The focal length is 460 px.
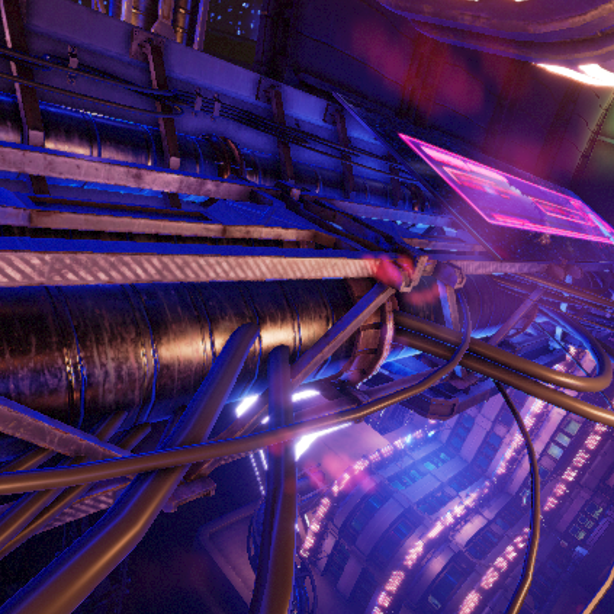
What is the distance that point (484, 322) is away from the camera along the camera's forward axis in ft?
25.0

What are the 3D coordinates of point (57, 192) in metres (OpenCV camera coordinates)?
(-3.24, -1.46, 6.90)

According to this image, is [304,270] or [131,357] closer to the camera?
[131,357]

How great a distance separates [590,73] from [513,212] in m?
8.03

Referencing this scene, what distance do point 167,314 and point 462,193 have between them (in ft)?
19.9

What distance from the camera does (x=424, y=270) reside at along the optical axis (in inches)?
207

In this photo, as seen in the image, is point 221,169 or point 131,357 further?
point 221,169

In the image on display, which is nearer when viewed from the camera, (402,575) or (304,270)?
(304,270)

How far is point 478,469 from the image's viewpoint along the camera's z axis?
39873 mm

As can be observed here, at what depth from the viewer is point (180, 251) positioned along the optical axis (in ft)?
10.5

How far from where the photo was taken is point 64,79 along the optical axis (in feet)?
21.1

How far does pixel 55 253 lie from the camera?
2.69 meters

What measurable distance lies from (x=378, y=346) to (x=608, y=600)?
1422 inches

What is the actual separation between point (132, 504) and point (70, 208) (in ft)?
8.24

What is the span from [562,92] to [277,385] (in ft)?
55.1

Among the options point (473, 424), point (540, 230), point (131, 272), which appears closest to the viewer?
point (131, 272)

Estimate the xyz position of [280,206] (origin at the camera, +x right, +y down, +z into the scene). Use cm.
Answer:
(-26, -111, 557)

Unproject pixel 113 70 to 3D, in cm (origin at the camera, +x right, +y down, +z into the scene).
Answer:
(-239, -296, 670)

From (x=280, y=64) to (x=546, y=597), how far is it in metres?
36.0

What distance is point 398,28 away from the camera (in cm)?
997

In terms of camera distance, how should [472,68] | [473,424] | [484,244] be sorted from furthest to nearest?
[473,424] > [472,68] > [484,244]

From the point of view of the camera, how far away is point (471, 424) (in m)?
40.5

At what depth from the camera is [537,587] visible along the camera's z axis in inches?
1157
